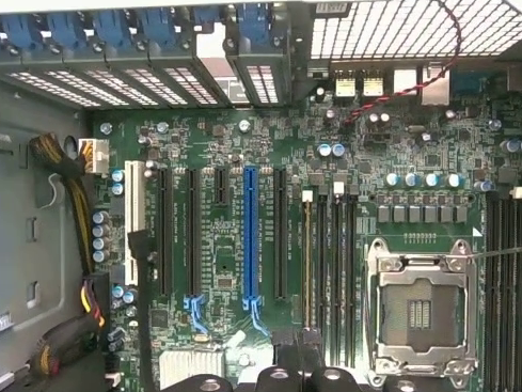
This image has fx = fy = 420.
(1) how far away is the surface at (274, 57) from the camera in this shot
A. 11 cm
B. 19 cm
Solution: B
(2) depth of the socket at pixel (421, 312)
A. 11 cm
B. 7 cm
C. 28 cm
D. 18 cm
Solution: C
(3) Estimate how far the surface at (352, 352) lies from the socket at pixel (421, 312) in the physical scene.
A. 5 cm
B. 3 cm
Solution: A
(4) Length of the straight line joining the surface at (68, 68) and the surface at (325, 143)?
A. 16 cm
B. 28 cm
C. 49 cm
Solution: A
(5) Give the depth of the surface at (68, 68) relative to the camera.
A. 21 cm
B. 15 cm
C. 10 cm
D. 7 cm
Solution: A
